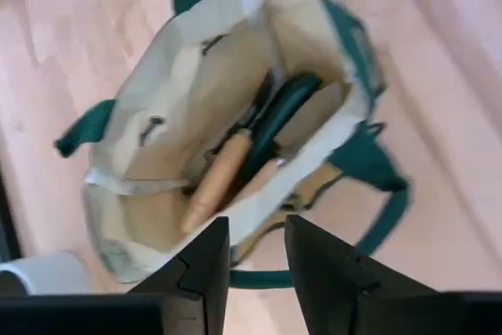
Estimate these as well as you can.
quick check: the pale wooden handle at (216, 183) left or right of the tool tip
left
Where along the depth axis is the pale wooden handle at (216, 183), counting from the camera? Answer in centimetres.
24.2 centimetres
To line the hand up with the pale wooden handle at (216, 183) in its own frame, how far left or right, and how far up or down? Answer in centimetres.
1.8 centimetres left, 3.5 centimetres down
